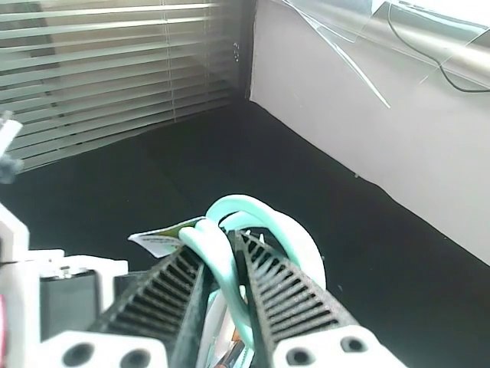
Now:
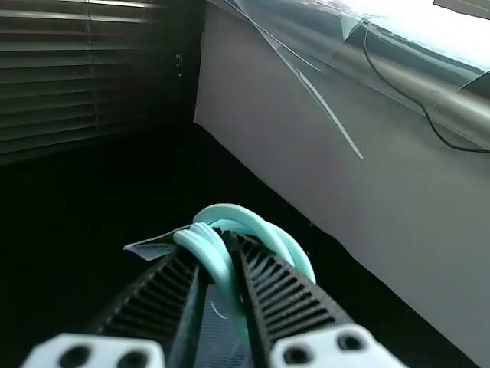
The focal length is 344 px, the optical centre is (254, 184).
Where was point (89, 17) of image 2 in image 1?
[166, 20]
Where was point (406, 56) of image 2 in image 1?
[423, 22]
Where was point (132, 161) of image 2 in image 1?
[203, 135]
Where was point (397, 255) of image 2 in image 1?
[430, 193]
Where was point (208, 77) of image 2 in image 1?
[261, 60]
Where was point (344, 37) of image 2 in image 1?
[372, 12]
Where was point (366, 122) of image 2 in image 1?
[396, 81]
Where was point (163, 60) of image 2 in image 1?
[222, 50]
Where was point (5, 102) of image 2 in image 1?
[109, 94]
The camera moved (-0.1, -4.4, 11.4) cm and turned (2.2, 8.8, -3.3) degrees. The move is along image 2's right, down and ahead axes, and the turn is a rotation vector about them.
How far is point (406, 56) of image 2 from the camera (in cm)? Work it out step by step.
Match in image 1: (423, 22)
Lens distortion: small
Corrected for the turn = (423, 22) rotated by (-2.2, -8.8, 3.3) degrees = (367, 55)
Parallax in x = 367 − 406 = -39 px
Pixels from centre = 367 − 254 = 113 px
Depth = (focal length × move right − pixels from centre × move ahead) ÷ parallax = (344 × (-0.1) − 113 × 11.4) ÷ (-39) = (-34.4 − 1288.2) ÷ (-39) = -1322.6 ÷ (-39) = 33.9 cm
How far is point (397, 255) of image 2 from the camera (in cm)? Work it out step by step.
Match in image 1: (430, 193)
Lens distortion: small
Corrected for the turn = (430, 193) rotated by (-2.2, -8.8, 3.3) degrees = (367, 213)
Parallax in y = 213 − 255 = -42 px
Pixels from centre = 213 − 184 = 29 px
Depth = (focal length × move down − pixels from centre × move ahead) ÷ parallax = (344 × (-4.4) − 29 × 11.4) ÷ (-42) = (-1513.6 − 330.6) ÷ (-42) = -1844.2 ÷ (-42) = 43.9 cm
